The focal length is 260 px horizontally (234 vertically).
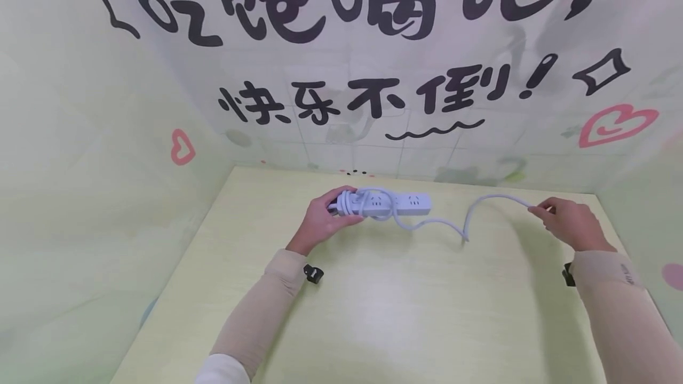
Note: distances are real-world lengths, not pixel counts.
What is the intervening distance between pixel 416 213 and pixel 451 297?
211mm

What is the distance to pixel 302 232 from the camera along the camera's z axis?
1.513 ft

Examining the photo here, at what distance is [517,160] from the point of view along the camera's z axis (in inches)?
23.70

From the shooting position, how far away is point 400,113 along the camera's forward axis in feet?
1.70

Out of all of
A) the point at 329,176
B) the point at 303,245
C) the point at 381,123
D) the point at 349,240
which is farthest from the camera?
the point at 329,176

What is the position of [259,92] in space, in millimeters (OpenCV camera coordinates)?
(-180, -214, 505)

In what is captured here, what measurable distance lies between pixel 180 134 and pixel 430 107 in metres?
0.51

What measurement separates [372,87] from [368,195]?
8.72 inches

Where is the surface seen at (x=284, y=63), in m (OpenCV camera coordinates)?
(-0.115, -0.244, 0.444)

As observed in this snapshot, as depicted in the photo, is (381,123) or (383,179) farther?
(383,179)

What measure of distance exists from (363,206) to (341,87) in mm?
253

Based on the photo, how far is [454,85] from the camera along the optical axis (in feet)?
1.48

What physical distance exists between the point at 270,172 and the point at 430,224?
1.530 feet

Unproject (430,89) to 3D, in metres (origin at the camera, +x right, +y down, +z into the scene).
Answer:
(0.144, -0.203, 0.465)

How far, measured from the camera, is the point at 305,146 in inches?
25.41

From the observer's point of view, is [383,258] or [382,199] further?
[383,258]

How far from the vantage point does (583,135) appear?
0.52 metres

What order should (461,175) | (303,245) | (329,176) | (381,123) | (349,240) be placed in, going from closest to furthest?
1. (303,245)
2. (381,123)
3. (349,240)
4. (461,175)
5. (329,176)

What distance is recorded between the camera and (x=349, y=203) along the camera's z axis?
47.5 centimetres

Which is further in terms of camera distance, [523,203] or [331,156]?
[331,156]

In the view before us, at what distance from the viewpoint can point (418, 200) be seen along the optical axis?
18.85 inches

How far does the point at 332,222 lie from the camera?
0.46m

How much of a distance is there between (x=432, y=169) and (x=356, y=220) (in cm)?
31.5
